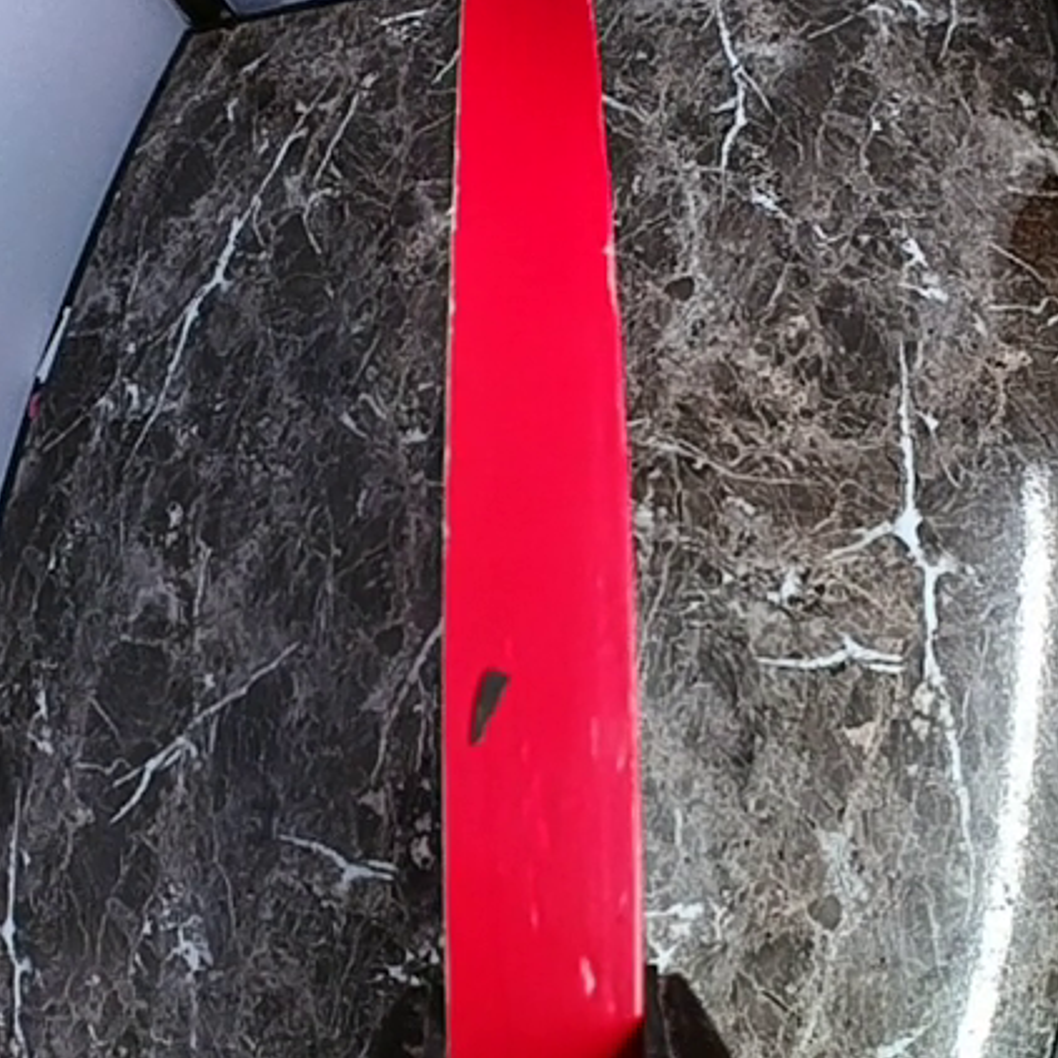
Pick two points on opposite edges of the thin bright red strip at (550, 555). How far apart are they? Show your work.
Physical span ≈ 1.9 cm
Endpoints: (447, 558), (630, 554)
Apparent span = √((630 - 447)² + (558 - 554)²) = 183 px
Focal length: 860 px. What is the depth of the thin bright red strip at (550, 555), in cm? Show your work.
Depth = focal length · physical span / apparent span = 860 · 1.9 / 183 = 8.9 cm
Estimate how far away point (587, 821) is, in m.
0.083
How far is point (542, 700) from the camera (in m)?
0.086
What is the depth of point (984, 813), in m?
0.350
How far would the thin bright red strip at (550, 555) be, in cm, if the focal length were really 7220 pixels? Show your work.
Depth = focal length · physical span / apparent span = 7220 · 1.9 / 183 = 75.0 cm
